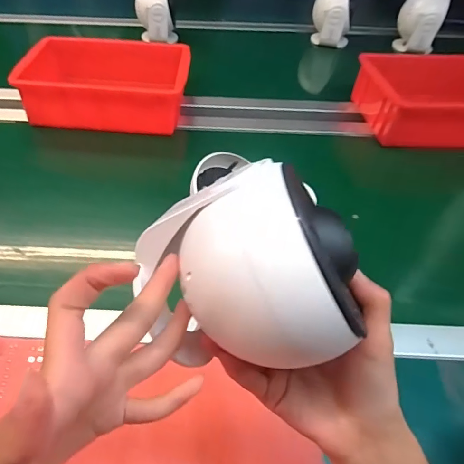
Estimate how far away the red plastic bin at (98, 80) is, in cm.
71.9
